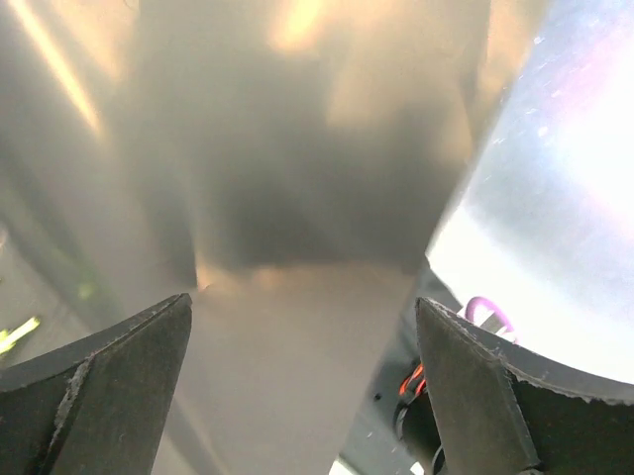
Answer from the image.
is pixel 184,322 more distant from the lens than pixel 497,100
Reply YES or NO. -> NO.
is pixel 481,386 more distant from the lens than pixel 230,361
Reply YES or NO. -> NO.
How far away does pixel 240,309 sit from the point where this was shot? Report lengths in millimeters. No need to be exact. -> 283 mm.
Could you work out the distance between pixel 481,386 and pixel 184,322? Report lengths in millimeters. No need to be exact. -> 103 mm.
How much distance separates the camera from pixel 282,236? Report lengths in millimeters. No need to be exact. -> 286 mm.
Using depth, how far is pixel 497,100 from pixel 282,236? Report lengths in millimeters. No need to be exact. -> 200 mm.
